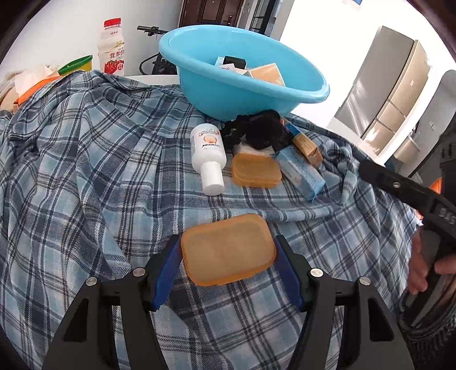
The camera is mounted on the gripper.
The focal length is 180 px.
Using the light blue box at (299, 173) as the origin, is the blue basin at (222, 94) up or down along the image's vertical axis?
Up.
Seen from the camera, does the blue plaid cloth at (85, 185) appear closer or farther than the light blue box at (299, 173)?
Closer.
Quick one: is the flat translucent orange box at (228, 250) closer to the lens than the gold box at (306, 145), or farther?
Closer.
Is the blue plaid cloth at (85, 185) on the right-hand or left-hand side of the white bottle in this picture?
Left.
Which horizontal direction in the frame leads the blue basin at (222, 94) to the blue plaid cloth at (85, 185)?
Left.
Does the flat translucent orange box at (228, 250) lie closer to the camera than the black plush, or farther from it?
Closer.
